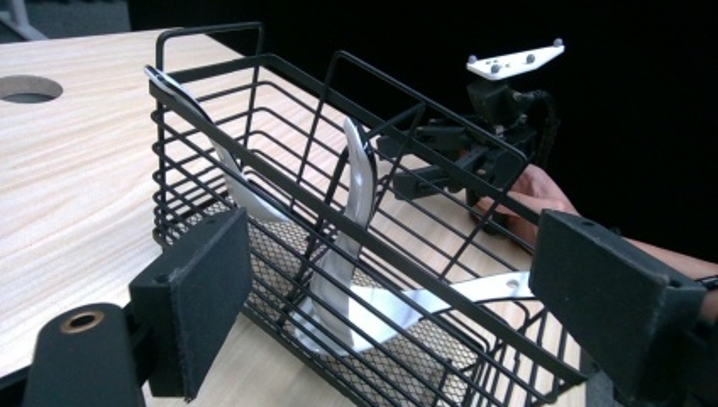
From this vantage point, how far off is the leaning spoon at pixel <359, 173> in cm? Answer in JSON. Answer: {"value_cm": 11.4}
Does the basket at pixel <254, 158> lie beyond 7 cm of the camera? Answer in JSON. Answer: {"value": true}
